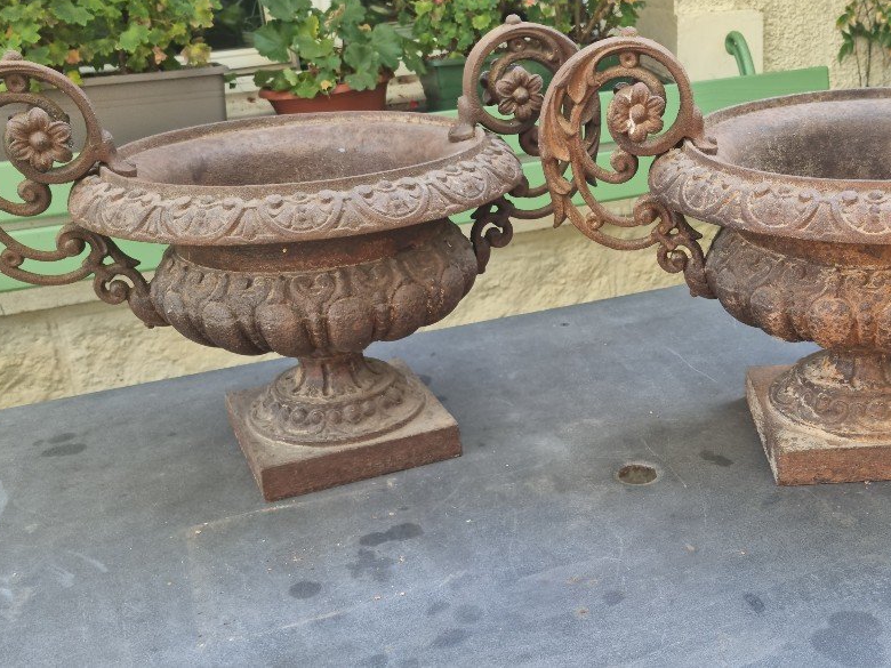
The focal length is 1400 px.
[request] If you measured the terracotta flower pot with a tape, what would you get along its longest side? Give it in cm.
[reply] 17 centimetres.
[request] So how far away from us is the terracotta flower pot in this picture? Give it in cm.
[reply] 190 centimetres.
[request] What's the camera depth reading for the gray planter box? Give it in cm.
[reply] 177 centimetres.
